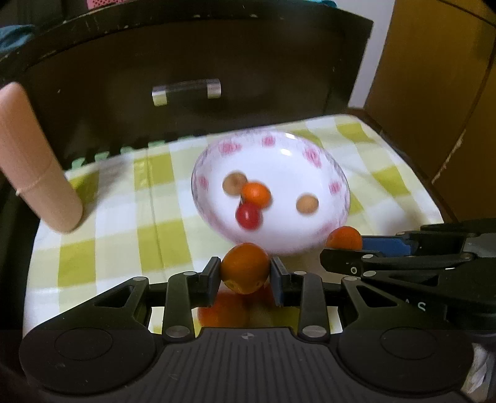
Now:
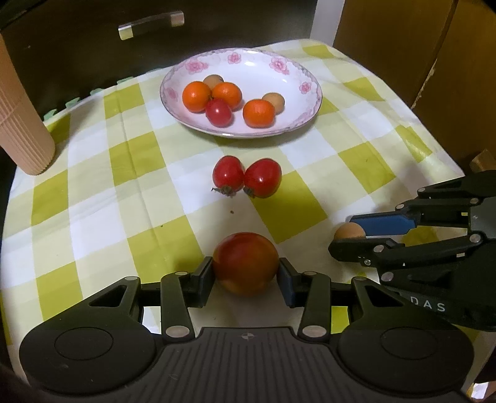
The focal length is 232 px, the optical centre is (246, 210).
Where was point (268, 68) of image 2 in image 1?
[301, 158]
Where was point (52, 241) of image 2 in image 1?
hidden
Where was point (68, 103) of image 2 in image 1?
[97, 156]
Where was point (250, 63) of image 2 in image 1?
[284, 151]
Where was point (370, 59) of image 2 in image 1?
[400, 123]
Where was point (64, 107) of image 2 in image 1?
[93, 160]
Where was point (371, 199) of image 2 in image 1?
hidden
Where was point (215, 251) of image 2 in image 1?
hidden
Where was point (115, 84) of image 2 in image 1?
[146, 146]
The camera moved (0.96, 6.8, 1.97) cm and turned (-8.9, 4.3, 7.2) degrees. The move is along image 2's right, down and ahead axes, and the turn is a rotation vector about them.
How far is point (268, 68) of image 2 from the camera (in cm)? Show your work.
Same point in image 1: (301, 158)
Lens distortion: too large to triangulate
Estimated depth ~ 27.5 cm
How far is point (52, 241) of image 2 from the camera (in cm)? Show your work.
Same point in image 1: hidden, so can't triangulate
Estimated depth ~ 16.2 cm
